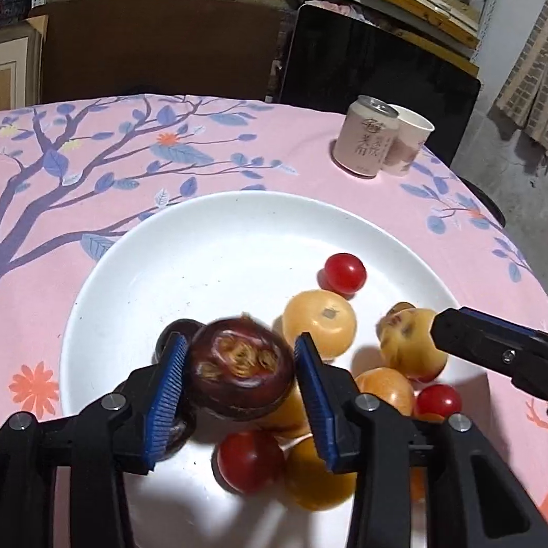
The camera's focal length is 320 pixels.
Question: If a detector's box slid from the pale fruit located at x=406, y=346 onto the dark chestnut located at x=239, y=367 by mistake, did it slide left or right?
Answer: left

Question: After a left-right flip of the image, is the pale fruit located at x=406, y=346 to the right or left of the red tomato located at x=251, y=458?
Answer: left

